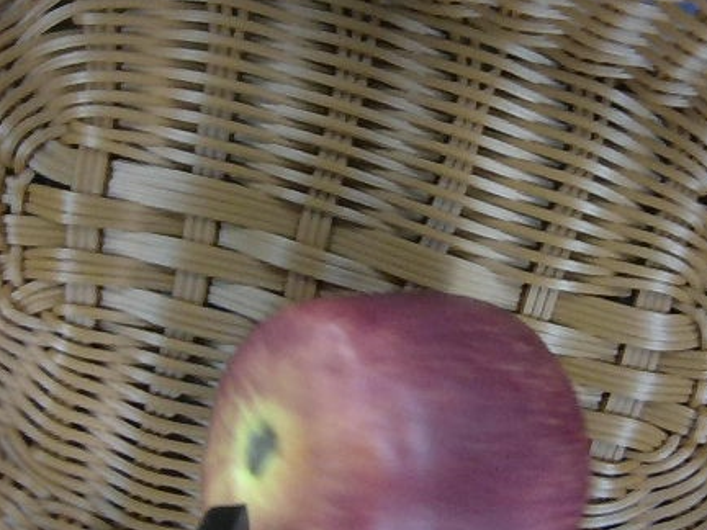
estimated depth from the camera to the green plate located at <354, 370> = no green plate in this image
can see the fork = no
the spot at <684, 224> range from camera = 211mm
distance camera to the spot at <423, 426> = 157mm
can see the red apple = yes
